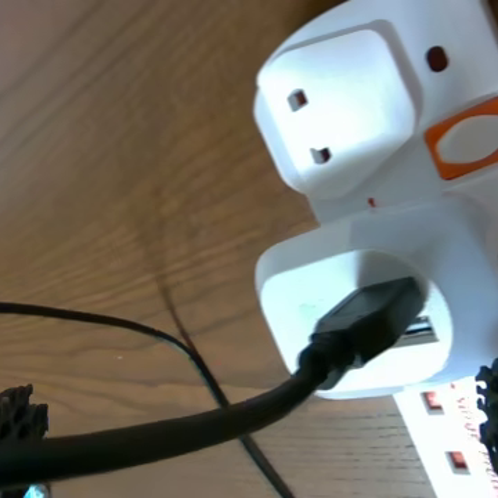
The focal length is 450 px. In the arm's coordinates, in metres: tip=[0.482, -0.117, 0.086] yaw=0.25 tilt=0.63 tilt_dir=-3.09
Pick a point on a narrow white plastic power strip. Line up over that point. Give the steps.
Narrow white plastic power strip: pixel (475, 122)
Spot straight below the gripper: (322, 339)
Error right in the picture ≈ 0.025 m
Error up in the picture ≈ 0.058 m
Picture right, in the arm's axes = (cos(yaw), sin(yaw)) = (cos(0.25), sin(0.25)) = (0.969, 0.247)
Picture up, in the arm's axes = (-sin(yaw), cos(yaw)) = (-0.247, 0.969)
Move = error right × picture right + error up × picture up = 0.025 × (0.969, 0.247) + 0.058 × (-0.247, 0.969) = (0.010, 0.062) m
Target = tip + move = (0.482, -0.117) + (0.010, 0.062) = (0.492, -0.055) m
Length of the move = √(0.010² + 0.062²) = 0.063 m
Lined up before the move (within 0.02 m)? 0.063 ≥ 0.02, so no
